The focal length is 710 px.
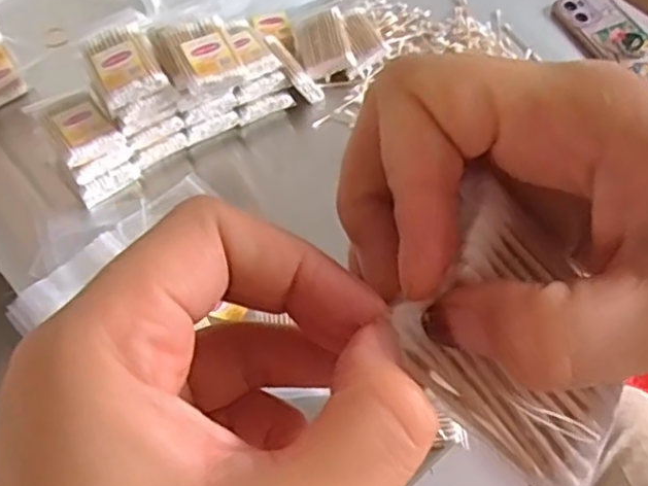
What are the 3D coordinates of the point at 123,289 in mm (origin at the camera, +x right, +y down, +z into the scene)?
(-38, 9, 135)

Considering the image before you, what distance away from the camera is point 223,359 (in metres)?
0.173

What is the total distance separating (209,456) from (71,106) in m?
0.619

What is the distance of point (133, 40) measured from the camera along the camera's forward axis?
655 millimetres

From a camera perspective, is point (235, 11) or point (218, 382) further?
point (235, 11)

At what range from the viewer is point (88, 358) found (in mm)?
126

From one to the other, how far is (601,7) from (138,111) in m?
0.574

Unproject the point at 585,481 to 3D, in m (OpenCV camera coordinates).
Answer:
(0.070, 0.064, 0.183)

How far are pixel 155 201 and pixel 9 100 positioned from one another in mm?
214

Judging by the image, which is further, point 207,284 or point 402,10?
point 402,10

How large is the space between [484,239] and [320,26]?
67.8 centimetres

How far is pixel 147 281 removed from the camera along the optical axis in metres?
0.138

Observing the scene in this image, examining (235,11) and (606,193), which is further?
(235,11)

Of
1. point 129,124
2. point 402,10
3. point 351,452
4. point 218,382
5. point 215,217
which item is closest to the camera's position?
point 351,452

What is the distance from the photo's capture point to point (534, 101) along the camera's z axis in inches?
5.69

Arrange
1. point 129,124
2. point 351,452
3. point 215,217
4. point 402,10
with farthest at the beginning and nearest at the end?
point 402,10 → point 129,124 → point 215,217 → point 351,452

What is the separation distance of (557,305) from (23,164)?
2.670 feet

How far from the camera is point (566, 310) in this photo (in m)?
0.138

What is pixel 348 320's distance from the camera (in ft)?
0.510

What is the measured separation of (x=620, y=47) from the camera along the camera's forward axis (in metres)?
0.815

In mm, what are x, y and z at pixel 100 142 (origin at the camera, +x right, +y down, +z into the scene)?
(-206, -92, 667)

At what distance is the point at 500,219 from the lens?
0.555 feet
